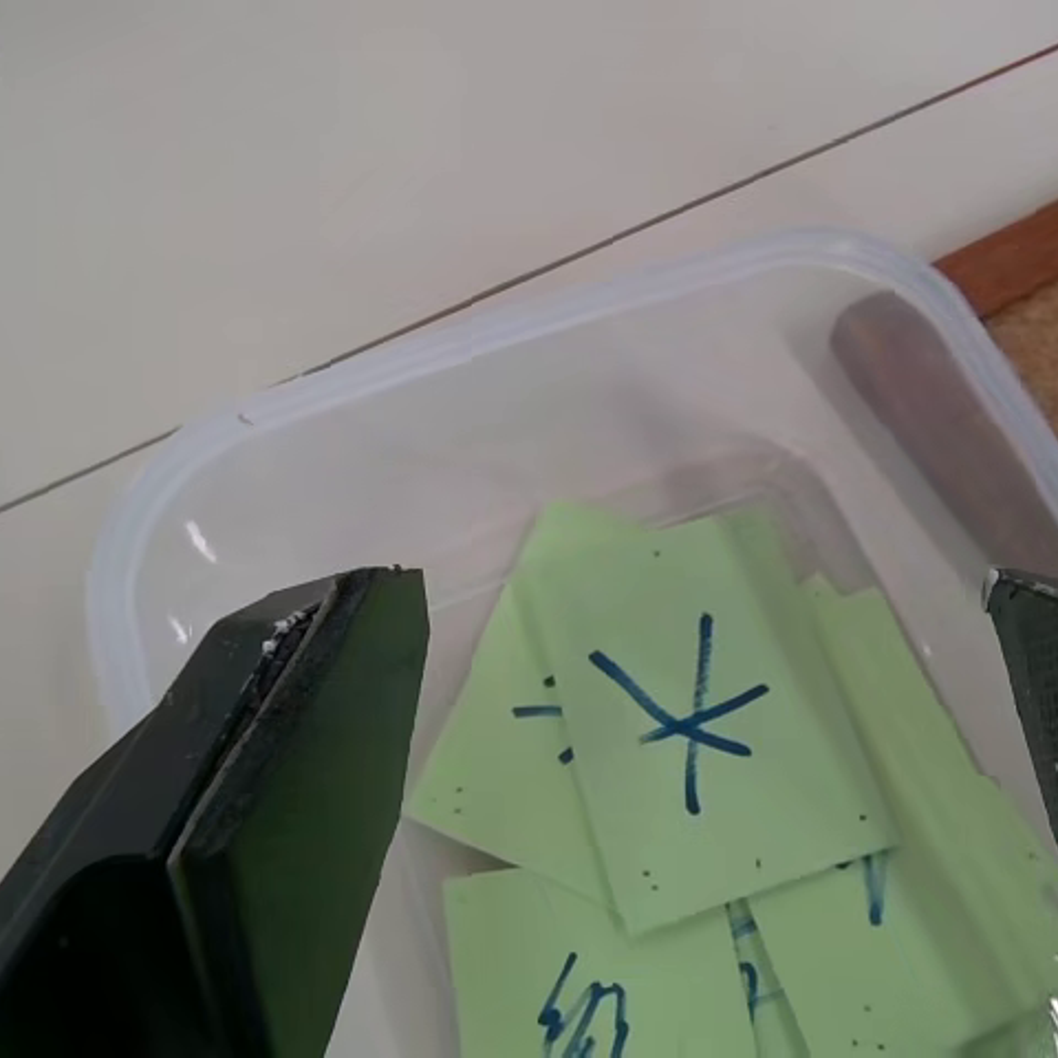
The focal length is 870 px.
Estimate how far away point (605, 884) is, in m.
0.15
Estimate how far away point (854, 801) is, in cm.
15.6
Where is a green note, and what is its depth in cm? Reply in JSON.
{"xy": [552, 979], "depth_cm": 14.9}
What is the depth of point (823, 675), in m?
0.17
